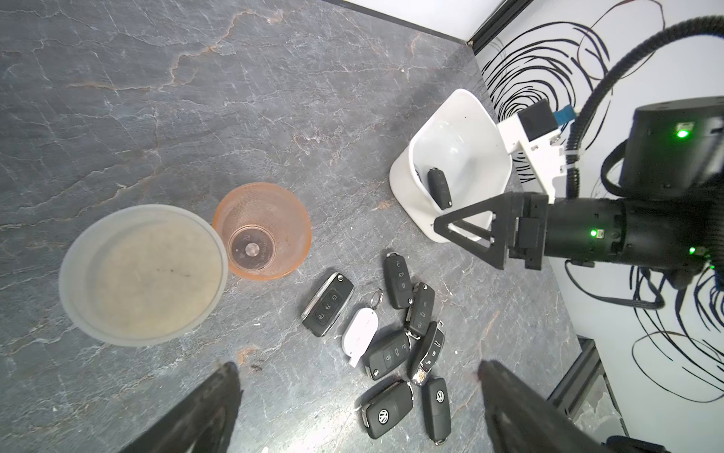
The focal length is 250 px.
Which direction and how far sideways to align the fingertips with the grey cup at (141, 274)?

10.5 centimeters left.

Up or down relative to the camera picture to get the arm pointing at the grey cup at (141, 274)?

Shift up.

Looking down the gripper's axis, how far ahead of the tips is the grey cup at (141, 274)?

3.7 centimeters or so.

